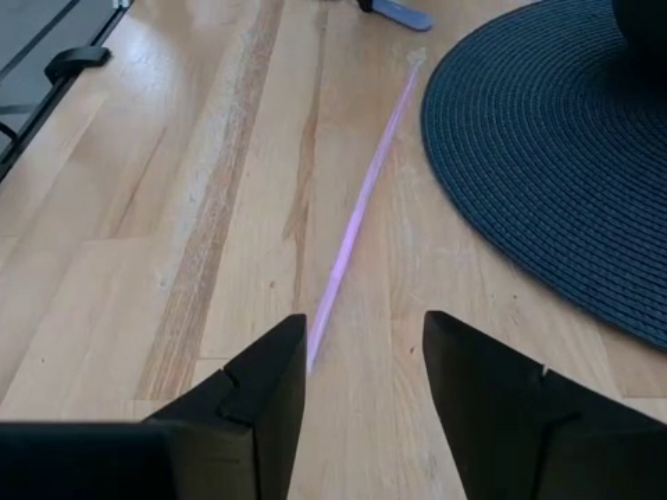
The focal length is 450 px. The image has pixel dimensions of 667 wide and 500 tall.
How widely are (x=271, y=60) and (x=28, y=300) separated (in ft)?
0.881

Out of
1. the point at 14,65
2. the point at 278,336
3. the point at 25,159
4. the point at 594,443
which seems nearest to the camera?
the point at 594,443

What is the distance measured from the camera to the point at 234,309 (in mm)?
234

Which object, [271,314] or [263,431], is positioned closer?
[263,431]

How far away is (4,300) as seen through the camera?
0.250 metres

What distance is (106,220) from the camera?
285 millimetres

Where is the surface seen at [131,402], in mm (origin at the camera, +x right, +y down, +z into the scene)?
(-95, 72, 207)

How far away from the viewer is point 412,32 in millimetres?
395

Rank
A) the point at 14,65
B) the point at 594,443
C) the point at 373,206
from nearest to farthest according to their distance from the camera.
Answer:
the point at 594,443, the point at 373,206, the point at 14,65

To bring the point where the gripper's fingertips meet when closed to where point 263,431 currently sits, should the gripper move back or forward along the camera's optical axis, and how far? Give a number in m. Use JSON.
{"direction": "back", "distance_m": 0.048}

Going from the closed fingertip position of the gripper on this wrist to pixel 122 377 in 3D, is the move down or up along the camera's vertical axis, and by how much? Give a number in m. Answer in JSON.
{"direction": "down", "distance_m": 0.043}

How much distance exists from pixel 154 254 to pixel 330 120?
157 millimetres

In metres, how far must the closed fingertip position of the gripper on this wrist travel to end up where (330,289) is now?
0.127

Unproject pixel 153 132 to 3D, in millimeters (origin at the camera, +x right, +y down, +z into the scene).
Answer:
(-139, -90, 340)

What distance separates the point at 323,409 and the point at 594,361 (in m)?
0.121

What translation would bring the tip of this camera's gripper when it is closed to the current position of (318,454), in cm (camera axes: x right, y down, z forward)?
(-1.3, 6.6, 7.6)

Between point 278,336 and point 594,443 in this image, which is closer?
point 594,443

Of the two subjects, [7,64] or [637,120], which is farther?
[7,64]

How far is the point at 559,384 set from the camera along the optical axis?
0.227 ft

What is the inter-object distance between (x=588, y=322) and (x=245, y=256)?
0.177m

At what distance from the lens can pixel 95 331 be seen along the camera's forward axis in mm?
232

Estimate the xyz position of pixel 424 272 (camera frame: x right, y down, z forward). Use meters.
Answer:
(0.047, 0.012, 0.238)

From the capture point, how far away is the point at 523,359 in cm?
7.9

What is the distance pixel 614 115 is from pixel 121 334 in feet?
1.078

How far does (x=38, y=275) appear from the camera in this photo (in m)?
0.260

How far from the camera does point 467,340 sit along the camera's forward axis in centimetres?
8.6

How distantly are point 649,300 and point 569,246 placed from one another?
4.3cm
